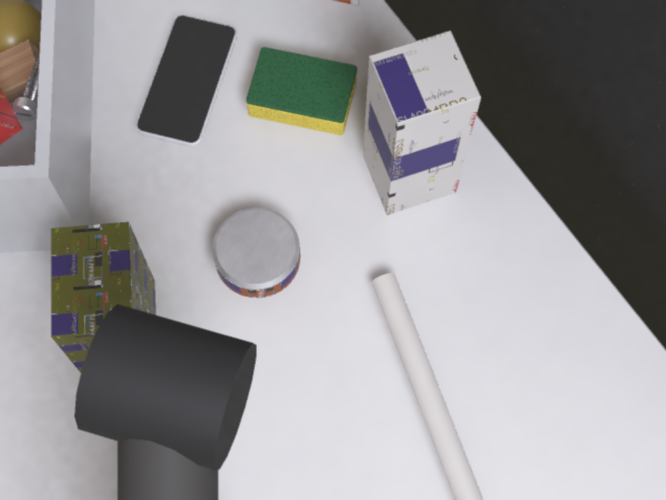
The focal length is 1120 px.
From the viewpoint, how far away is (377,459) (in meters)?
1.043

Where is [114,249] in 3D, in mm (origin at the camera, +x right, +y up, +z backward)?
(-186, 0, -952)

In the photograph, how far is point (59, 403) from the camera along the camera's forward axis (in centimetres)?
106.1

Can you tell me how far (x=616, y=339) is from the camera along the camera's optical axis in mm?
1085

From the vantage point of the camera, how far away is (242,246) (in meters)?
1.081

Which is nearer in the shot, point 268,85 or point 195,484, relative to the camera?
point 195,484

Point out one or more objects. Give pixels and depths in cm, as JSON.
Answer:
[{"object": "box", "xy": [94, 282], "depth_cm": 94.1}, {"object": "bolt", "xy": [27, 103], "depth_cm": 104.7}, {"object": "block", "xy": [14, 68], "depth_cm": 109.7}, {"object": "phone", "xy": [186, 80], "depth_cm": 117.6}]

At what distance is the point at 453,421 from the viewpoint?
1056 mm

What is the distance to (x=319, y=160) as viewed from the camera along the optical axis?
1153mm

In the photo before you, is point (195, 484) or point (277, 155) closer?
point (195, 484)

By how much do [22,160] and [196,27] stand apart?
233mm

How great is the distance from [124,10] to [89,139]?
0.531ft

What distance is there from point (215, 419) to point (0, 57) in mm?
644

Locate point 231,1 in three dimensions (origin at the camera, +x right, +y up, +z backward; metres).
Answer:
(-0.111, 0.271, -1.221)

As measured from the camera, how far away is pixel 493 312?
3.589 ft

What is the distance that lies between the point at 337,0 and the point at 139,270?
403 mm

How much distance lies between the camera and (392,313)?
1068mm
